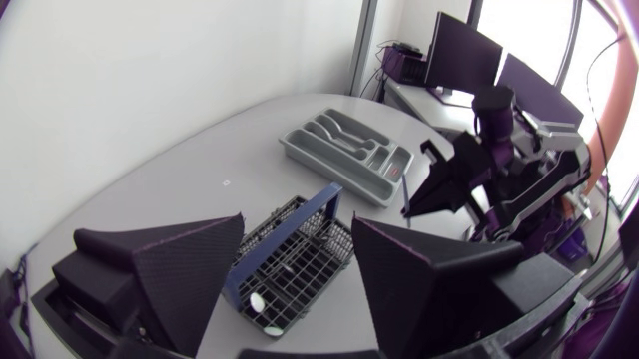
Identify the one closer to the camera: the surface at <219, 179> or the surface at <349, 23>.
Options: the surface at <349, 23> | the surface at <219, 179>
the surface at <219, 179>
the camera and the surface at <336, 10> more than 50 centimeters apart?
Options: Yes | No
Yes
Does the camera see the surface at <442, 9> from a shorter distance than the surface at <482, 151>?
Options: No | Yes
No
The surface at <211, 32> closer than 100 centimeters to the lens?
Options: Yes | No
Yes
